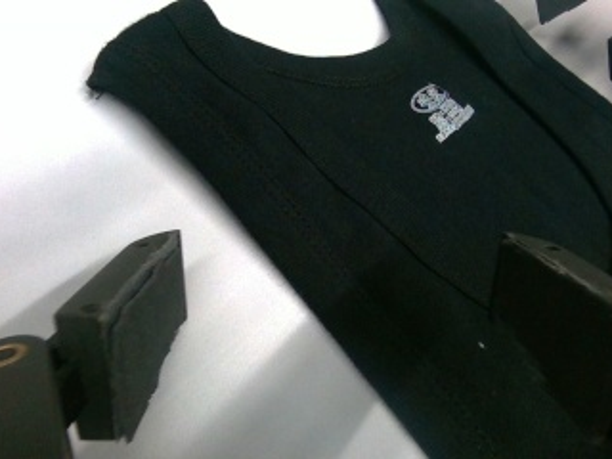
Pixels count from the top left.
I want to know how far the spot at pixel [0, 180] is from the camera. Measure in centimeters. Around 10.6cm.
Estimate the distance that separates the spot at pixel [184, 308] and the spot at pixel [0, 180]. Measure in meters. Around 0.059m.
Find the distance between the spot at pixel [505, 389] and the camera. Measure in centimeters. Around 11.8cm.
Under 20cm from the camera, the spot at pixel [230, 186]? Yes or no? Yes.
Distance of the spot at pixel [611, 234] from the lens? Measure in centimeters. Around 16.7cm.
